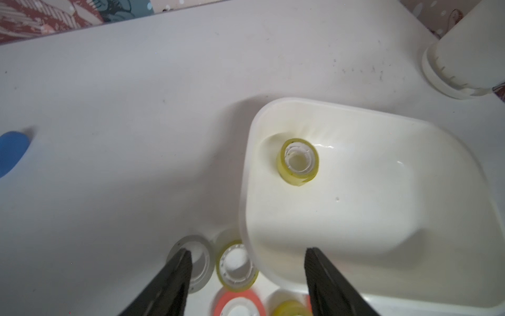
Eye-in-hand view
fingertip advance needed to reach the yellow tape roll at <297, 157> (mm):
120
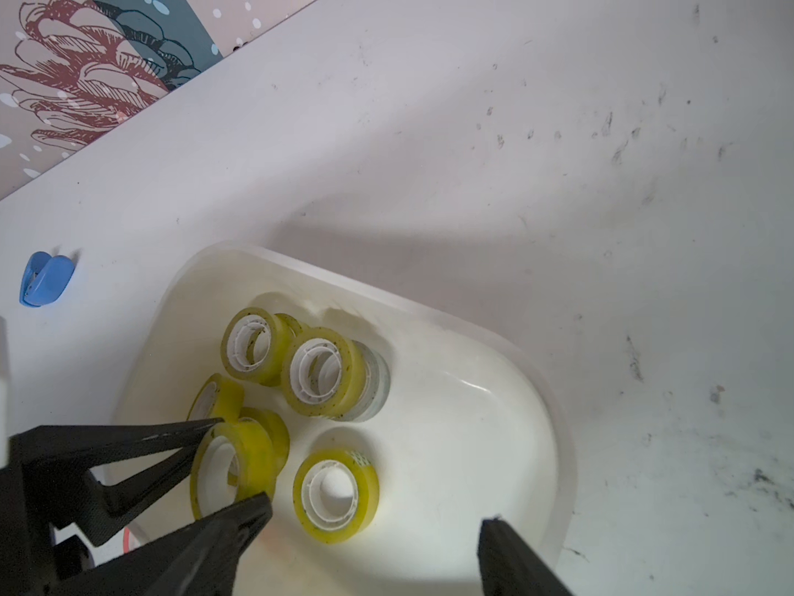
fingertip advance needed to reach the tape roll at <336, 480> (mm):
106
